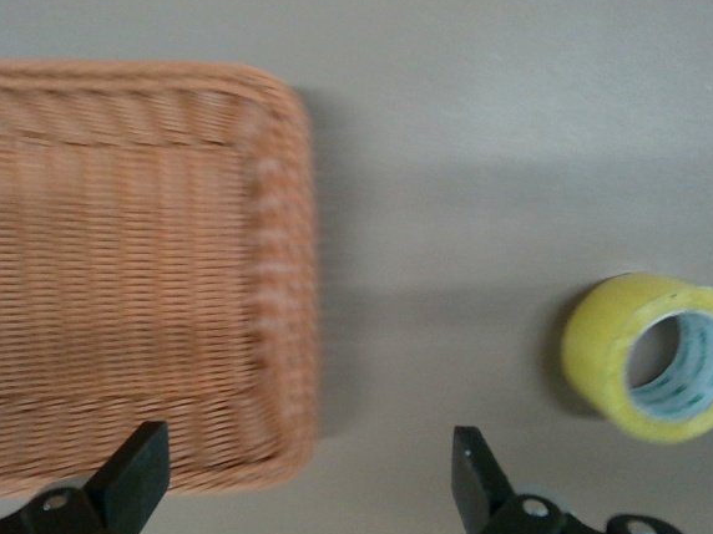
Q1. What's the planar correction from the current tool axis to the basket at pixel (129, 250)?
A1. Left by 13.0 centimeters; up by 6.1 centimeters.

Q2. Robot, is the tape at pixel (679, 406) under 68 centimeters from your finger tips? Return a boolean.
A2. True

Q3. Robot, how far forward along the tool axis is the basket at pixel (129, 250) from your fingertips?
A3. 15.8 centimeters.

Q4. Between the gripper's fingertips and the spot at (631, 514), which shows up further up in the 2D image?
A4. The gripper's fingertips.

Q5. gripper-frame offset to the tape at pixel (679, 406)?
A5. Right by 24.8 centimeters; down by 4.9 centimeters; forward by 16.9 centimeters.

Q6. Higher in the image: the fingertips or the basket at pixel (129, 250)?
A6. The basket at pixel (129, 250).

